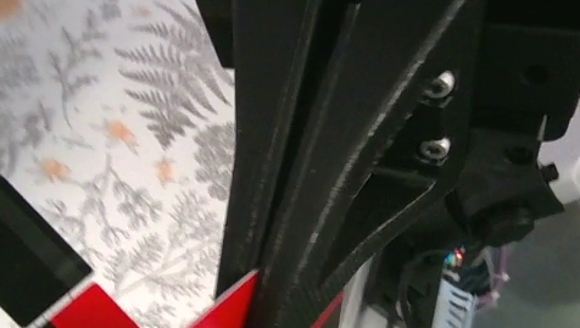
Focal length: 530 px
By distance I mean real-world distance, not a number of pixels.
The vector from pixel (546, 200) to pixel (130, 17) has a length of 35.9 cm.
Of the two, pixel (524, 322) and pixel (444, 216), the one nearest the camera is pixel (444, 216).
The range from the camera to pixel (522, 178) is 38.2 cm.
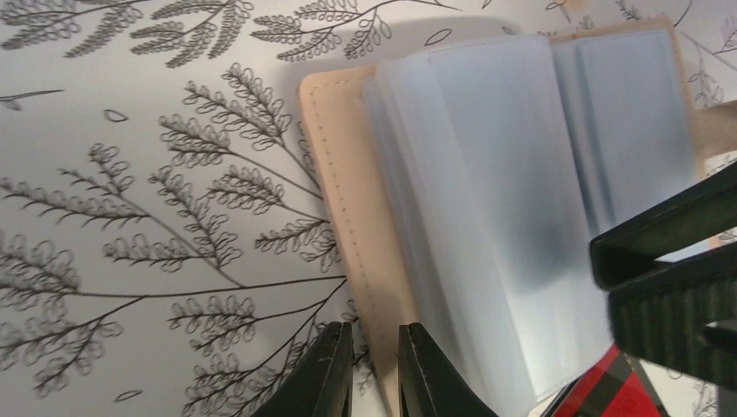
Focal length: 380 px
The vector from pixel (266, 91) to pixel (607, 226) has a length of 11.6 cm.
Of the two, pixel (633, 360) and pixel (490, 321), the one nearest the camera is pixel (490, 321).
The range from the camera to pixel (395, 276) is 10.3 cm.
